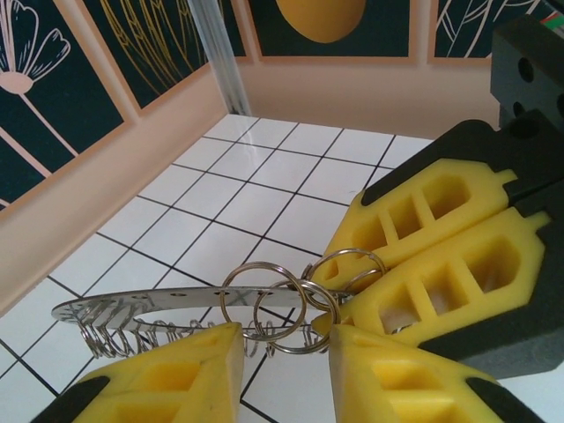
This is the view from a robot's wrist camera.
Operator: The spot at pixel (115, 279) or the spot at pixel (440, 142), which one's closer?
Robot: The spot at pixel (440, 142).
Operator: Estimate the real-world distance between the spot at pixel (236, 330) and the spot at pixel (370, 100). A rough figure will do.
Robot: About 26 inches.
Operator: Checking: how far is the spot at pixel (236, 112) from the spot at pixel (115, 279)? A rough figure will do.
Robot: About 20 inches.
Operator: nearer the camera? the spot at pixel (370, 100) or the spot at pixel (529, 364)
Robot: The spot at pixel (529, 364).
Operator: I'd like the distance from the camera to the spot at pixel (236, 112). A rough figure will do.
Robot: About 34 inches.
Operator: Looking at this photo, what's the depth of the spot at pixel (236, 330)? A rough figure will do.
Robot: About 3 inches.
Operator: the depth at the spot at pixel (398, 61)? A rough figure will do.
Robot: About 24 inches.
